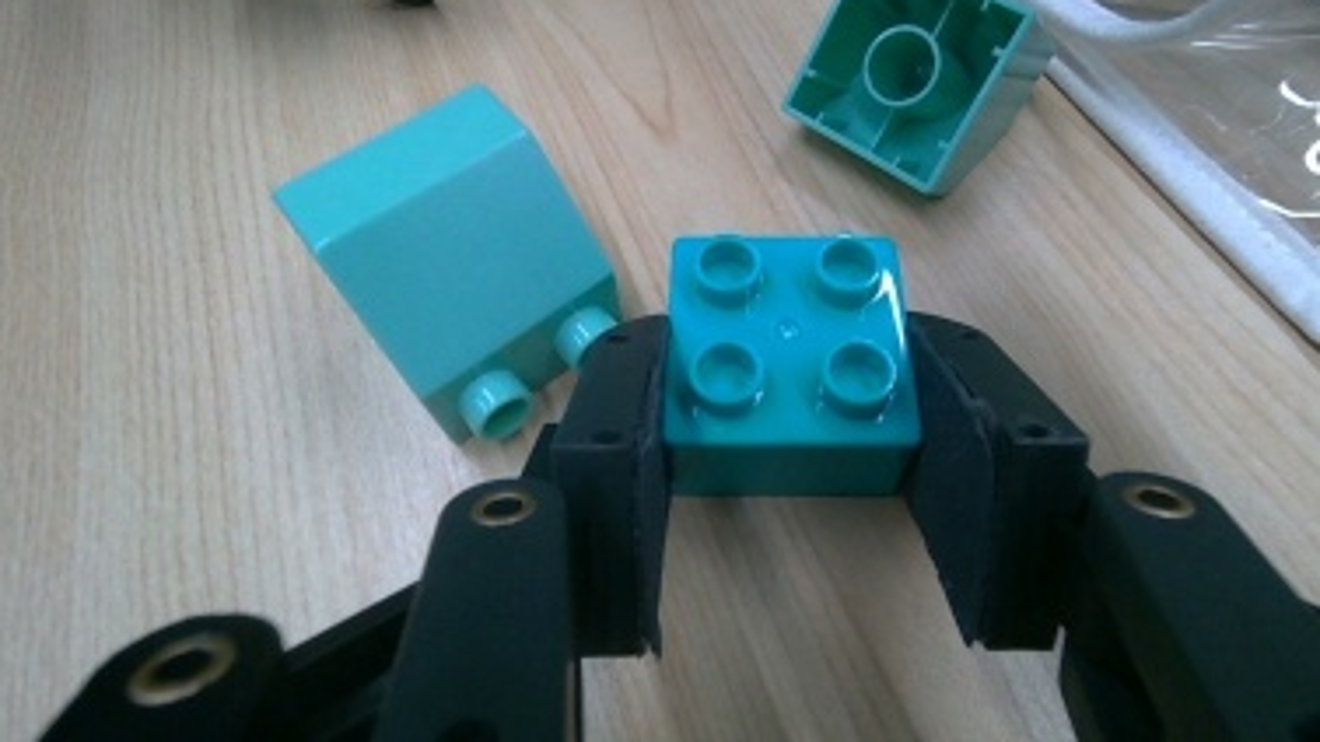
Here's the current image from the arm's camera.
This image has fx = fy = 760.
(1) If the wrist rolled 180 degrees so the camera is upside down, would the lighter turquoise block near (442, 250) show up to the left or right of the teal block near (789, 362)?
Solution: right
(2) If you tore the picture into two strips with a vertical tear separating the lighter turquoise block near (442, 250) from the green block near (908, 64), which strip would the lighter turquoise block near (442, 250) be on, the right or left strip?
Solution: left
